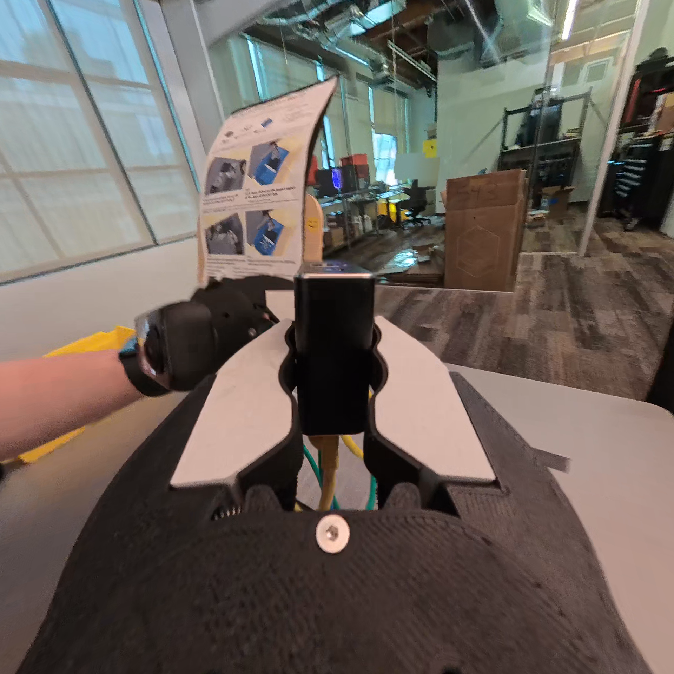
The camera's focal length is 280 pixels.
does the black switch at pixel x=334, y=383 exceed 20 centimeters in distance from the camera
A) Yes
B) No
B)
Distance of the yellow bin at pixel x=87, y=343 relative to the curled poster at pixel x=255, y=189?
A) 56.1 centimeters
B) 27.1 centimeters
A)
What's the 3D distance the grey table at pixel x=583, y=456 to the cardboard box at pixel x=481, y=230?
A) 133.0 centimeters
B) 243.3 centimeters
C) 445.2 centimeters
B)
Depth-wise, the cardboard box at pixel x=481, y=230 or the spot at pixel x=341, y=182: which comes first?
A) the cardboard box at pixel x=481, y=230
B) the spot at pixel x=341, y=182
A)
